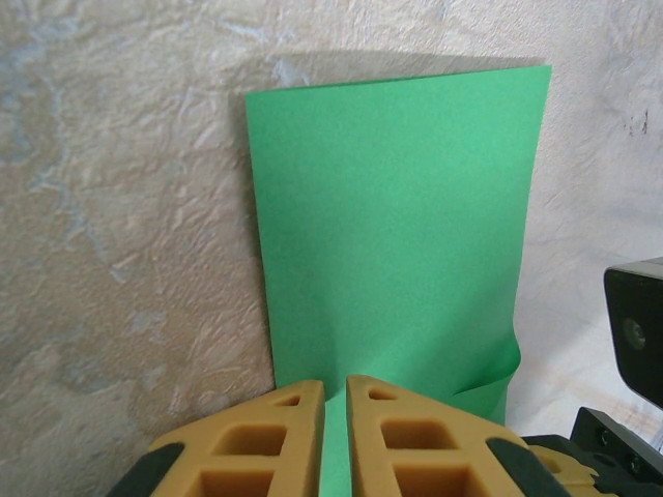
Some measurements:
The distance between the camera and the table located at (125, 207) comes out to 5.8cm.
In the comparison between point (469, 108) and point (127, 441), the closer to the camera is point (127, 441).
From where the picture was taken, point (572, 397) is about 22.8cm away.
Ranking point (269, 153) and point (490, 109) by depth, the farther comes out as point (490, 109).
The distance from the table located at (125, 207) to point (154, 383) is 3.0cm.
From the look of it, point (186, 117) is 5.9cm from the camera.
Seen from the camera, point (154, 383) lies at a depth of 6.8cm.
